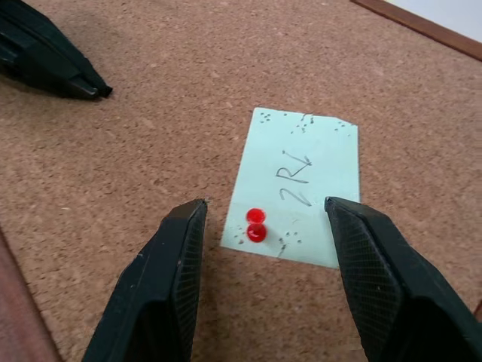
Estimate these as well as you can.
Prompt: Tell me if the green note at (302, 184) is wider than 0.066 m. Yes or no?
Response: No

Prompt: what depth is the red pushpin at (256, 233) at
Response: Around 0.110 m

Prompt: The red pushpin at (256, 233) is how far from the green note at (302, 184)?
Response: Around 0.030 m

